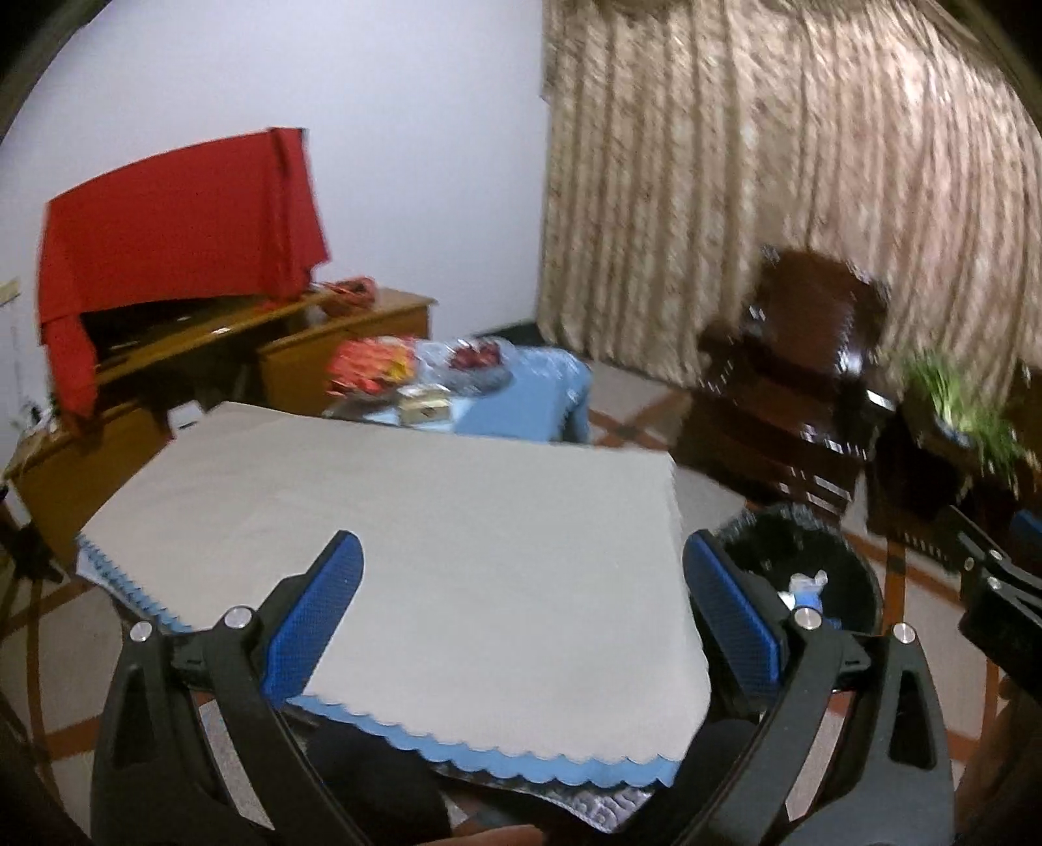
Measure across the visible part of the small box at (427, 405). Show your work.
True size ≈ 12.2 cm
Edge pixels: (398, 405), (450, 405)
Size in pixels = 450 - 398 = 52 px
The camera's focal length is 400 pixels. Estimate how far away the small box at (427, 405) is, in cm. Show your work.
Distance from the camera = focal length × true size / size in pixels = 400 × 12.2 / 52 = 93.8 cm
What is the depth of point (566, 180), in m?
2.375
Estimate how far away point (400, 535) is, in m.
0.611
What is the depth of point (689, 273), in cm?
211.0
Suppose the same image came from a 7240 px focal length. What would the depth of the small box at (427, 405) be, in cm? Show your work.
Distance from the camera = focal length × true size / size in pixels = 7240 × 12.2 / 52 = 1698.6 cm
